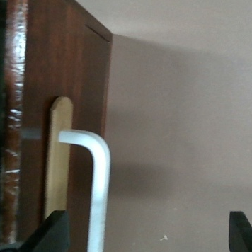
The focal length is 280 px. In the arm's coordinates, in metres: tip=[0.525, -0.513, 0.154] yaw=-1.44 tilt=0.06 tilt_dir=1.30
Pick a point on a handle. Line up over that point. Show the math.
Handle: pixel (98, 212)
Going straight down, the gripper lands at: (164, 165)
Error right in the picture: about -0.031 m
Error up in the picture: about 0.007 m (as if seen from straight overhead; perspective puts the point's pixel below the landing spot)
Picture right, in the arm's axes = (cos(yaw), sin(yaw)) = (cos(-1.44), sin(-1.44)) = (0.130, -0.991)
Picture up, in the arm's axes = (-sin(yaw), cos(yaw)) = (0.991, 0.130)
Move = error right * picture right + error up * picture up = -0.031 * (0.130, -0.991) + 0.007 * (0.991, 0.130) = (0.003, 0.032) m
Goal = tip + move = (0.525, -0.513) + (0.003, 0.032) = (0.528, -0.481) m
Length of the move = sqrt(0.003^2 + 0.032^2) = 0.032 m
Lined up before the move (within 0.02 m)? 0.032 >= 0.02, so no
